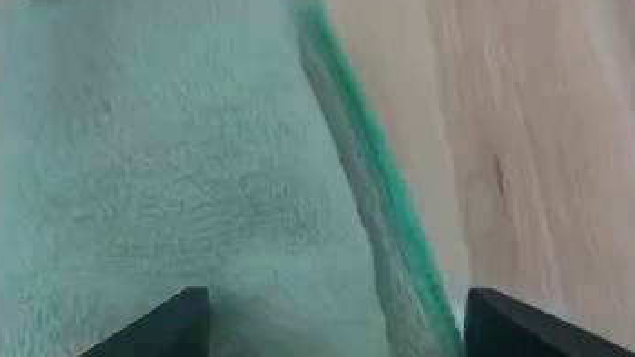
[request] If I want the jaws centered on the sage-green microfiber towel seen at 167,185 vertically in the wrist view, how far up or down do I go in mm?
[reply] 13 mm up
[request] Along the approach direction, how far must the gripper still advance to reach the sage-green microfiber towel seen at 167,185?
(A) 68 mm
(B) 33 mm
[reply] B
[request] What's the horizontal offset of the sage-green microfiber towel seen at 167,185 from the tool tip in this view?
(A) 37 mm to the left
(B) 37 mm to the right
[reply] A
